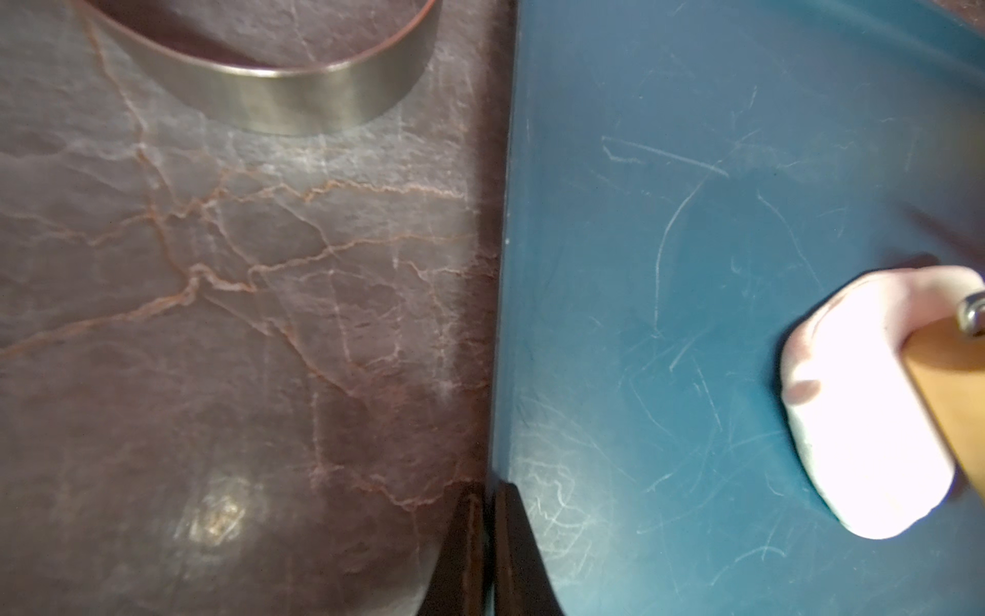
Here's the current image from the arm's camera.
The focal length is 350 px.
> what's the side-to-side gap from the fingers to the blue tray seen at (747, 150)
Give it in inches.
right by 3.6
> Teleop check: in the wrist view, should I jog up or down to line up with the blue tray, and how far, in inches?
up by 3.1
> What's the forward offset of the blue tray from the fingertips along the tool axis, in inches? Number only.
2.7
